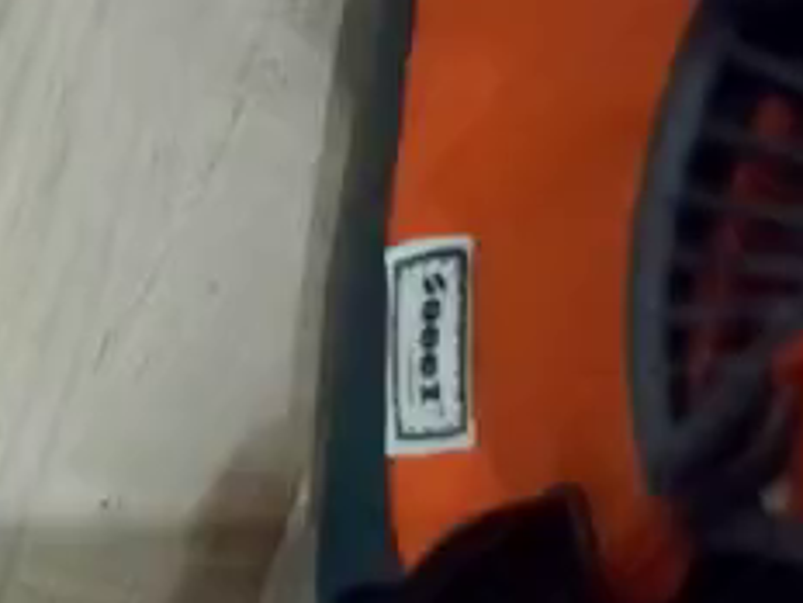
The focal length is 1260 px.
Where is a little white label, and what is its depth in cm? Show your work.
Location: (427, 265)
Endpoints: (429, 241), (432, 452)
Span in pixels = sqrt((432 - 429)^2 + (452 - 241)^2) = 211 px
Actual span ≈ 3.3 cm
Distance from the camera = focal length * actual span / span in pixels = 1260 * 3.3 / 211 = 19.7 cm
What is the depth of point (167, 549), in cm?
25.4
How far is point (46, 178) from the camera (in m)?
0.262
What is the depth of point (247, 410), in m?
0.261
